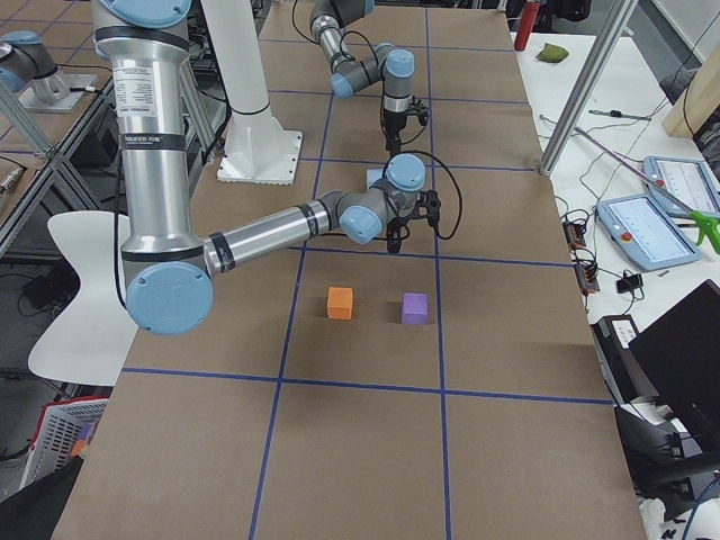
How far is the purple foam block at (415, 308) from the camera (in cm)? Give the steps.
Real span ≈ 8.6 cm
Endpoints: (415, 291), (415, 324)
Apparent span = 324 - 291 = 33 px
Focal length ≈ 420 px
Depth = focal length × real span / apparent span = 420 × 8.6 / 33 = 109.5 cm
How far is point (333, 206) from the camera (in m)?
0.882
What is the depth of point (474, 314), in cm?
112.4
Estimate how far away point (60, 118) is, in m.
1.644
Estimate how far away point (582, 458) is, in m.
0.917
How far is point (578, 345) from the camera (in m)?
1.070
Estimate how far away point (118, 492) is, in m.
0.882
